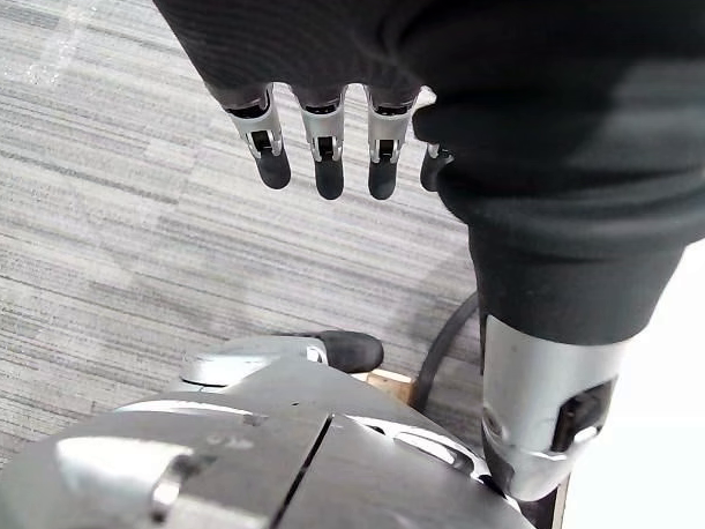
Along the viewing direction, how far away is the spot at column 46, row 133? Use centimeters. 63.0 centimeters
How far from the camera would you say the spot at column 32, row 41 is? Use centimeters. 67.4 centimeters
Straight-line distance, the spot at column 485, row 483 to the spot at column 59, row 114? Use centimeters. 83.5 centimeters
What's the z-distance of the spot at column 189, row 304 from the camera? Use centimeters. 56.9 centimeters
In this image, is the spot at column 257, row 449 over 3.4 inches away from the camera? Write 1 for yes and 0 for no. 1
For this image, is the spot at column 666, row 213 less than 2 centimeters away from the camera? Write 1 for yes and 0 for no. 0
